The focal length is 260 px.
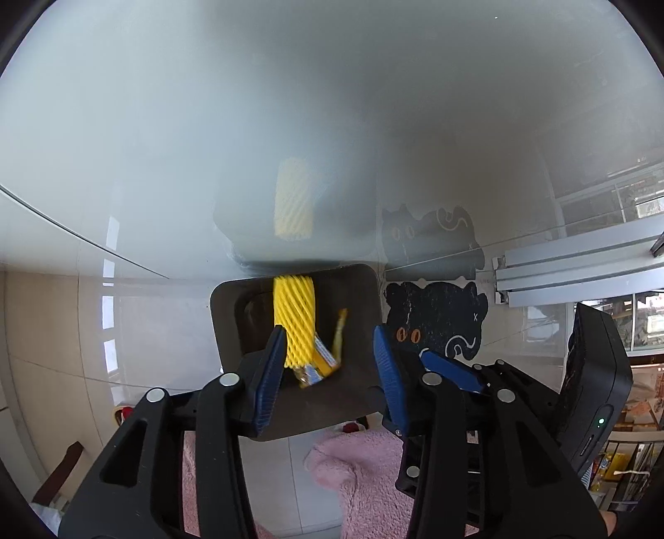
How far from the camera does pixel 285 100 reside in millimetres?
55

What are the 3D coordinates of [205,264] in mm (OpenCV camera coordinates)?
(-170, -4, 312)

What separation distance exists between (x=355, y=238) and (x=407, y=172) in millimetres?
109

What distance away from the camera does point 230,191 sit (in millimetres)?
108

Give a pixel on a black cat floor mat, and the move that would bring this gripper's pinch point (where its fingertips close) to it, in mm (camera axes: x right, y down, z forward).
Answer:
[436,324], offset (355, 160, 678)

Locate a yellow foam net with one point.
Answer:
(294, 319)

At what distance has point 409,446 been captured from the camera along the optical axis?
0.350 ft

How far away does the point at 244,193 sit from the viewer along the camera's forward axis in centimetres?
11.1

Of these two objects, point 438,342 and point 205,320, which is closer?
point 205,320

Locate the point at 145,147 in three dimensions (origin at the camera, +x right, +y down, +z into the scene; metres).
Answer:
(-0.063, -0.040, 0.062)

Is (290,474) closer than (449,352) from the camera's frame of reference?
Yes

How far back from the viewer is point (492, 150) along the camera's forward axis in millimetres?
72

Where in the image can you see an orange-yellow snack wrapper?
(322, 365)

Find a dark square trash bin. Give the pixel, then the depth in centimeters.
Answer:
[361, 299], 30.7 centimeters

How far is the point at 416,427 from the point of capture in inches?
2.70

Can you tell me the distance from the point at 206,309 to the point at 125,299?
0.23 m

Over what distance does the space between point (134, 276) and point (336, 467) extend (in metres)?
0.59

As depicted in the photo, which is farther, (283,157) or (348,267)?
(348,267)

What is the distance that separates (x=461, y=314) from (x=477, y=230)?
2.627 ft

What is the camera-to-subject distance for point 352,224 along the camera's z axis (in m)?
0.17

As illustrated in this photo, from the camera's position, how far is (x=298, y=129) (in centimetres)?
6.8
